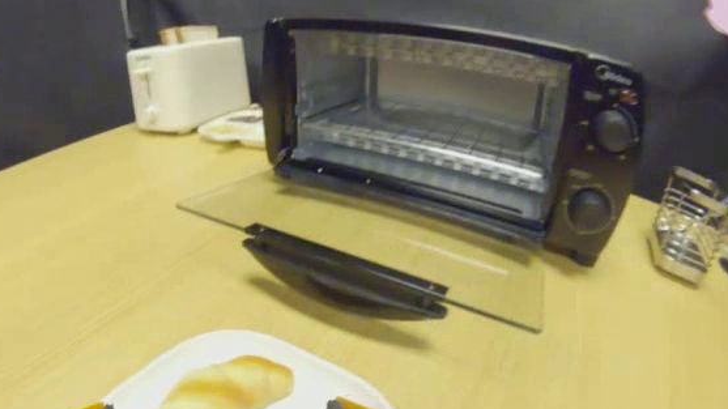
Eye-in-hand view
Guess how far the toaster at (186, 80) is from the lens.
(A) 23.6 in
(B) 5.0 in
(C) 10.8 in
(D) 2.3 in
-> (A)
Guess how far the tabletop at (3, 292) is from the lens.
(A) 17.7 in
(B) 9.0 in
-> (B)
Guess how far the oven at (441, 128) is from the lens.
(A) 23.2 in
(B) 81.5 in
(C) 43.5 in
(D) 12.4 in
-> (A)
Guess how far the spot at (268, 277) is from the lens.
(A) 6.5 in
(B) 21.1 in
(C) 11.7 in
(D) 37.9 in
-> (C)
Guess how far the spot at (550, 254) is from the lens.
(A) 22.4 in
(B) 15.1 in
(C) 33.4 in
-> (B)
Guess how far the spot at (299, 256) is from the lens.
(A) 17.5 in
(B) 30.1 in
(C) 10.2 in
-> (C)
